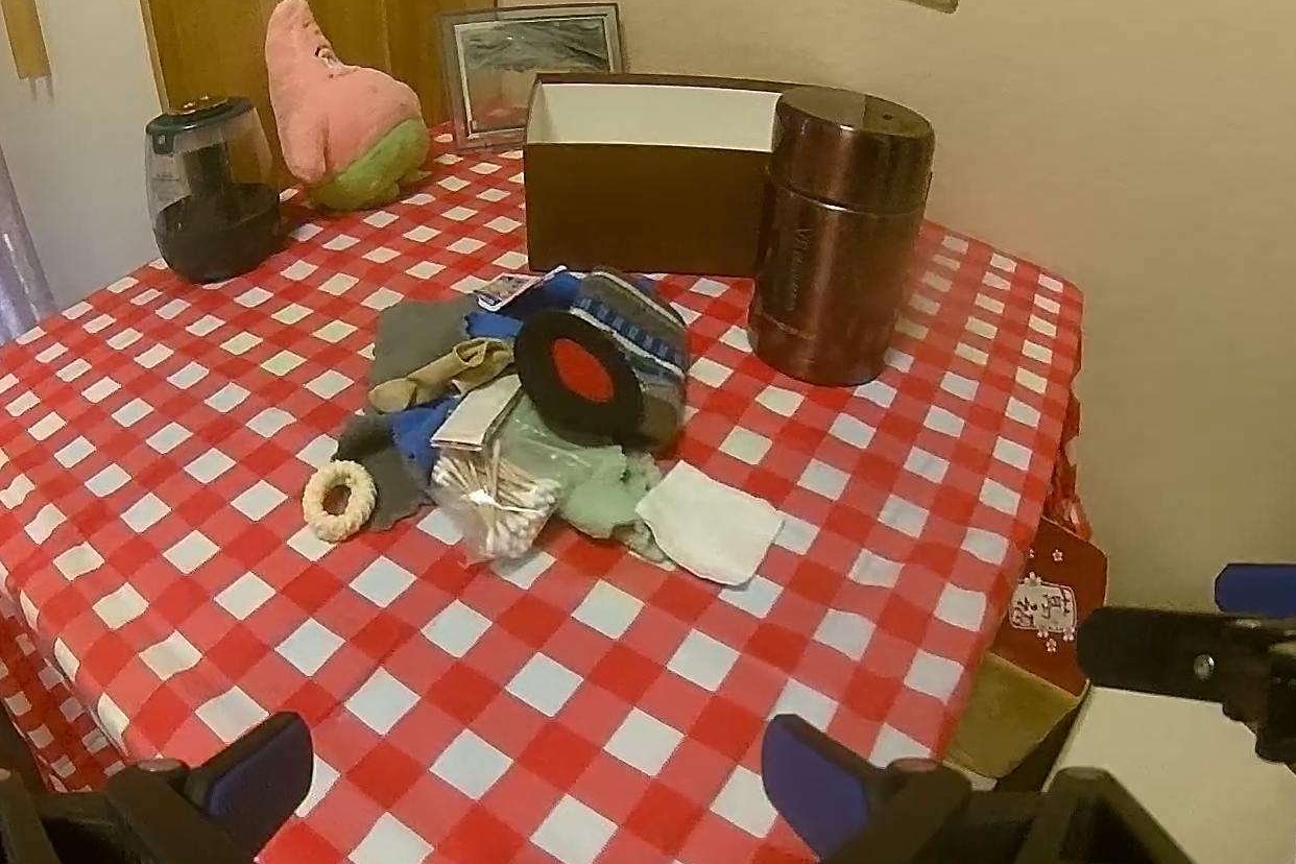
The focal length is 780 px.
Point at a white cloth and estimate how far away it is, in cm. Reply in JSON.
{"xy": [706, 525], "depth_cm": 43.0}
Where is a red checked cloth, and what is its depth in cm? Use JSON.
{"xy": [538, 737], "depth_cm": 34.5}
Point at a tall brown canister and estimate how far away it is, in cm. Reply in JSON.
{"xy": [852, 158], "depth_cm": 41.0}
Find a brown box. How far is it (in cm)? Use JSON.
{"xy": [643, 171], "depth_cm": 56.5}
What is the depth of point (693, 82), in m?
0.714
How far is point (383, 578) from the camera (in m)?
0.413
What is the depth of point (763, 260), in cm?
50.6
